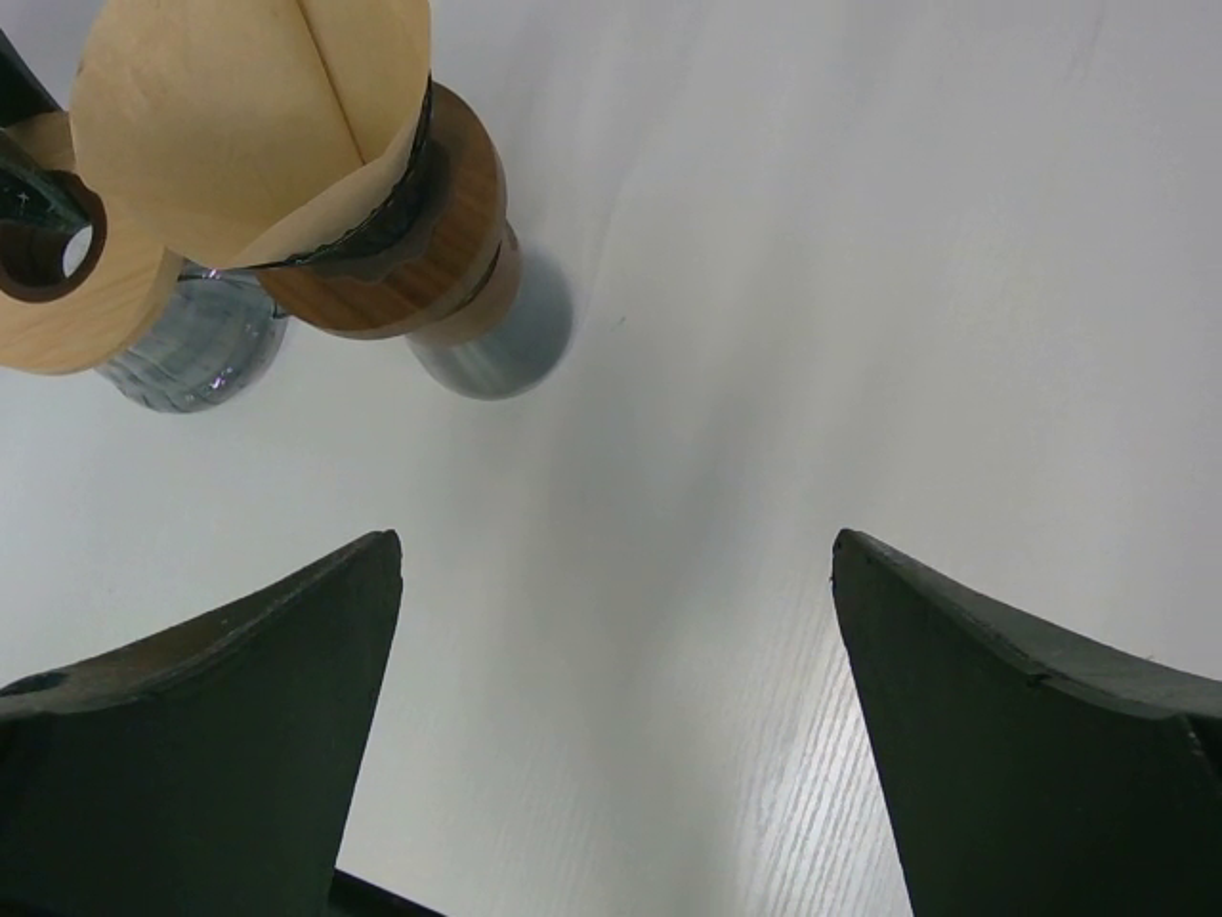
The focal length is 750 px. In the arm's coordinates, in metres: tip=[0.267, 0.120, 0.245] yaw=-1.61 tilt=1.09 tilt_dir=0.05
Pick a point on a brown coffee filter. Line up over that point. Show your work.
Brown coffee filter: at (249, 125)
Going straight down, the gripper lands at: (695, 585)
Gap right in the picture ≈ -0.125 m
Gap up in the picture ≈ 0.138 m
Picture right, in the arm's axes = (cos(yaw), sin(yaw)) = (cos(-1.61), sin(-1.61)) = (-0.039, -0.999)
Picture up, in the arm's axes = (-sin(yaw), cos(yaw)) = (0.999, -0.039)
Move = gap right × picture right + gap up × picture up = -0.125 × (-0.039, -0.999) + 0.138 × (0.999, -0.039) = (0.143, 0.119) m
New position = tip + move = (0.267, 0.120) + (0.143, 0.119) = (0.410, 0.239) m
Length of the move = √(0.143² + 0.119²) = 0.186 m
Already lined up (within 0.02 m)? 0.186 ≥ 0.02, so no
